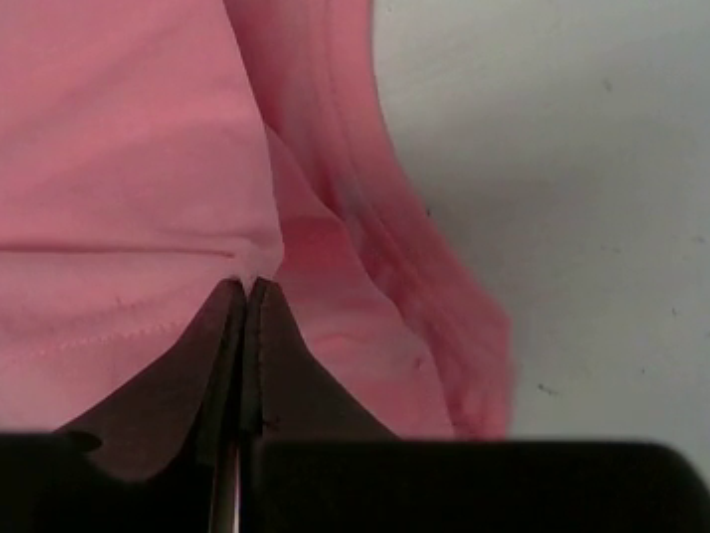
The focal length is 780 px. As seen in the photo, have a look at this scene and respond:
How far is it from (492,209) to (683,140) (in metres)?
0.069

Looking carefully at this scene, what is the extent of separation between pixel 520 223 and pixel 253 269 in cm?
10.3

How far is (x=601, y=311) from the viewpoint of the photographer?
0.984 feet

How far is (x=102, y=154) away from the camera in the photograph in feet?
0.830

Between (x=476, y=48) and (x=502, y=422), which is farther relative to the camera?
(x=502, y=422)

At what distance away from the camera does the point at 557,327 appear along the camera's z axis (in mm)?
302

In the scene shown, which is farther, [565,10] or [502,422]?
[502,422]

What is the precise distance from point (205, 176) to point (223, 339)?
14.5cm

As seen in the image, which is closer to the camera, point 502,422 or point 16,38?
point 16,38

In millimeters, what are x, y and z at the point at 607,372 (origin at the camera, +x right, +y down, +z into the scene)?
(95, 40, 308)

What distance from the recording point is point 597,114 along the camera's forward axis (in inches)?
10.84

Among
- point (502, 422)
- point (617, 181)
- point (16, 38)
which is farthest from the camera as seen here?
point (502, 422)

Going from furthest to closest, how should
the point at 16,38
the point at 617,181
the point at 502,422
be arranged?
the point at 502,422
the point at 617,181
the point at 16,38

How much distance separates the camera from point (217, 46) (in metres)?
0.242

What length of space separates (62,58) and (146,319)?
0.092 m

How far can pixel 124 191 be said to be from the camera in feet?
0.833

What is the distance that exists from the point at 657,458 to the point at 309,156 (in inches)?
9.80

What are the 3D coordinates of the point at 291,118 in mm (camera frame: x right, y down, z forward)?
(-23, -53, 274)

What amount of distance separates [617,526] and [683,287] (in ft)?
0.936

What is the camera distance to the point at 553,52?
26.8 centimetres

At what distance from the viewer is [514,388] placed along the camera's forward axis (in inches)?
12.22

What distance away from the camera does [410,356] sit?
29.5cm

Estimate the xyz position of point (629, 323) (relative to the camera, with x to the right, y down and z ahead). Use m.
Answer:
(0.101, 0.021, 0.302)
